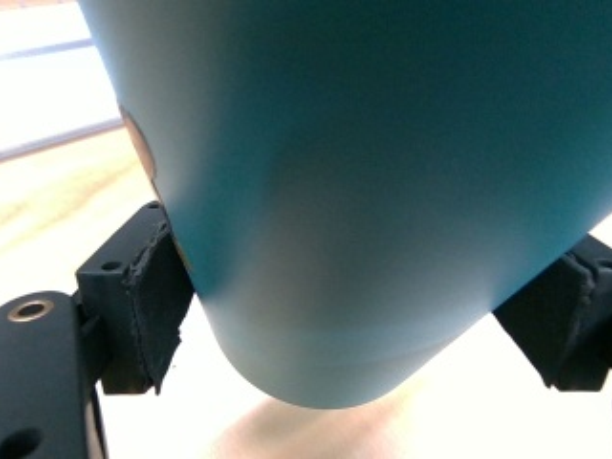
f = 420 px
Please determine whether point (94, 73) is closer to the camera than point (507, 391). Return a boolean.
false
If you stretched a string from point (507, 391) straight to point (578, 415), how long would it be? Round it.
1 inch
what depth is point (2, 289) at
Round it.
7 inches
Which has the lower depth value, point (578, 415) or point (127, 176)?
point (578, 415)
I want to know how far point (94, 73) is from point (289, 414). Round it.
9 inches
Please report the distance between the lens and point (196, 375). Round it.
6 inches
